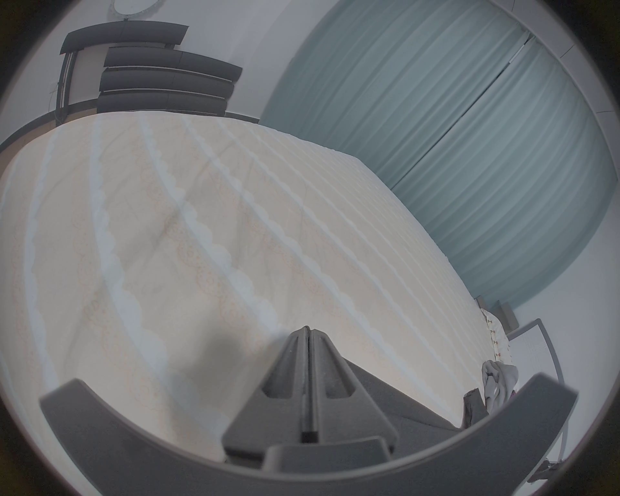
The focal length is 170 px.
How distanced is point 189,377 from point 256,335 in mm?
54

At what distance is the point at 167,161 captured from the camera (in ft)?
0.500

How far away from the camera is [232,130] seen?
28.7 centimetres

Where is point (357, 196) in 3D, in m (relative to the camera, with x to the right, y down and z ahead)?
(0.134, -0.143, 0.445)

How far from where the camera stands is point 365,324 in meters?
0.178

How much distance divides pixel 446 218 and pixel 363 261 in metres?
1.309

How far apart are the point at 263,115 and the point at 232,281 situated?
2.217 m

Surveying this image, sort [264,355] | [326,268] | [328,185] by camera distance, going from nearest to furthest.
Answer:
[264,355] → [326,268] → [328,185]

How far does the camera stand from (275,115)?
1.552 m

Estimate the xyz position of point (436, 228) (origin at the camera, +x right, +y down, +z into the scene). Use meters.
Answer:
(1.017, -0.154, 1.141)

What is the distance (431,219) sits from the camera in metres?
1.138

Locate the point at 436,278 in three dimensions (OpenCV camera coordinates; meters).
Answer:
(0.422, 0.100, 0.469)

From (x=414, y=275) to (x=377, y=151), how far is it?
1226 mm

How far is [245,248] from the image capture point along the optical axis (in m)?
0.152

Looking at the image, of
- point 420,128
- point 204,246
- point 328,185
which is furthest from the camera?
point 420,128

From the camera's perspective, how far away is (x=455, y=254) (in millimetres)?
1113

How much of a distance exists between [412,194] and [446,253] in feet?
1.852

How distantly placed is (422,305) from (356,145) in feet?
4.541

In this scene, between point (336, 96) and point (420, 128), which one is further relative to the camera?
point (336, 96)

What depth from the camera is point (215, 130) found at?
24.9 centimetres

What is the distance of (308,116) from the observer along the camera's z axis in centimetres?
137.2

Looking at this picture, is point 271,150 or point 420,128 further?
point 420,128

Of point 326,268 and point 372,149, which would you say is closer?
point 326,268
